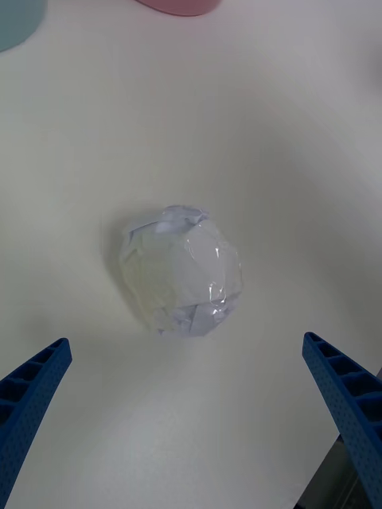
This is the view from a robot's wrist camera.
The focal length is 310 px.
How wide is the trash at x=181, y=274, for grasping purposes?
It's about 0.066 m across.
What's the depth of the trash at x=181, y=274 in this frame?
The camera is 0.162 m from the trash at x=181, y=274.
